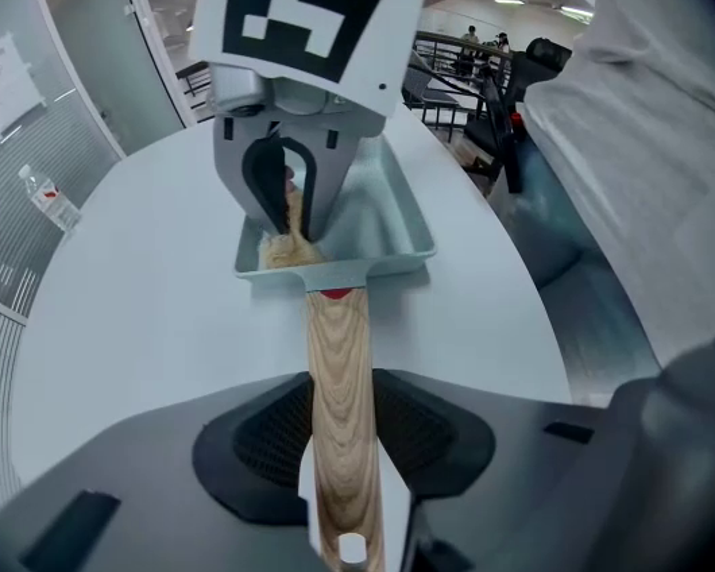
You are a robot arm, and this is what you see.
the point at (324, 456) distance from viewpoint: 8.2 cm
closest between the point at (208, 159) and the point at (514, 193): the point at (514, 193)
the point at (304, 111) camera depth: 8.3 cm
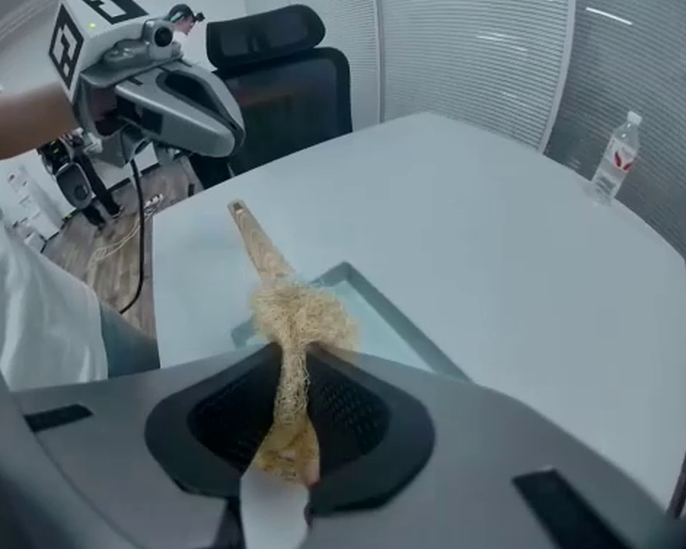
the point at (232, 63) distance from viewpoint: 34.4 cm
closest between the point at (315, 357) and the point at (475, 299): the point at (315, 357)
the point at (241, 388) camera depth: 7.1 cm
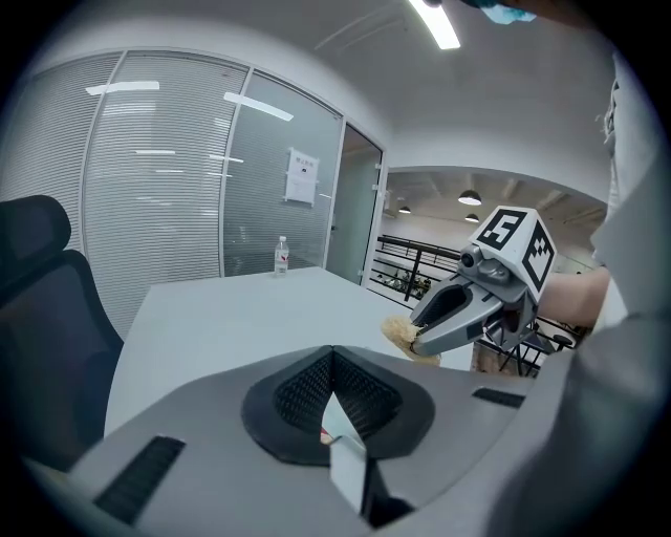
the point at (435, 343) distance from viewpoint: 13.1 cm
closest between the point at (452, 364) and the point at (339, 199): the point at (452, 364)
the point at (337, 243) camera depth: 230.8 cm
